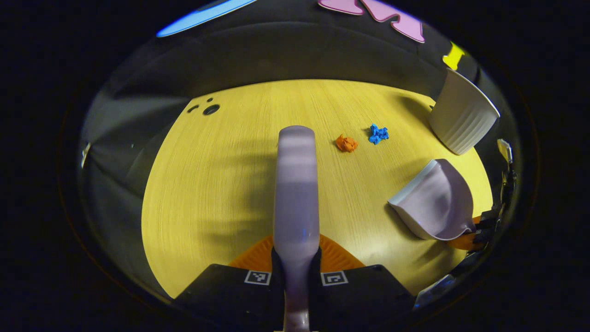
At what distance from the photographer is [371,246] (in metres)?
0.165

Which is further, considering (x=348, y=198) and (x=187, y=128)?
(x=187, y=128)

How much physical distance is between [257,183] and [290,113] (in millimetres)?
195

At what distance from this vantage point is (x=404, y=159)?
9.51 inches

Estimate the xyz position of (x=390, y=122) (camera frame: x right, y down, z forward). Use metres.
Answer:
(0.243, -0.133, 0.300)

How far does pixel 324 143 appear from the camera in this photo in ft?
0.861

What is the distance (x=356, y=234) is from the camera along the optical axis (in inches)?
6.95

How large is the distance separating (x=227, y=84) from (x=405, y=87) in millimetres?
671

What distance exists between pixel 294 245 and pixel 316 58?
1.542 feet

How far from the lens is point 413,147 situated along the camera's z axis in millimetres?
258

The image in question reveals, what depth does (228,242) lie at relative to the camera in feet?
0.554

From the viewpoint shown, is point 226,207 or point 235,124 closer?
point 226,207

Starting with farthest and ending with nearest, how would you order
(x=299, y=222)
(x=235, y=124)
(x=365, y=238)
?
(x=235, y=124) > (x=365, y=238) > (x=299, y=222)

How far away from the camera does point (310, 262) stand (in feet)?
0.300

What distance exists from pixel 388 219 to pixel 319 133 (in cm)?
21.7

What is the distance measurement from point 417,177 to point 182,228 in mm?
441

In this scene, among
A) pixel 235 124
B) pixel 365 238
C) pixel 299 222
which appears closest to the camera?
pixel 299 222

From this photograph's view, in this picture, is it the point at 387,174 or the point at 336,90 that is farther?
the point at 336,90

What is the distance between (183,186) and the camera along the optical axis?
0.705ft

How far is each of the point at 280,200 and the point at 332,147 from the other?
0.180 meters

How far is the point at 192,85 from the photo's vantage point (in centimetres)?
31.2

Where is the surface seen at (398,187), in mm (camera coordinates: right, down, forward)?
(181, 38, 212)

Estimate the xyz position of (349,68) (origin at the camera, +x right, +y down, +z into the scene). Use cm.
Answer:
(17.1, -35.7, 33.5)
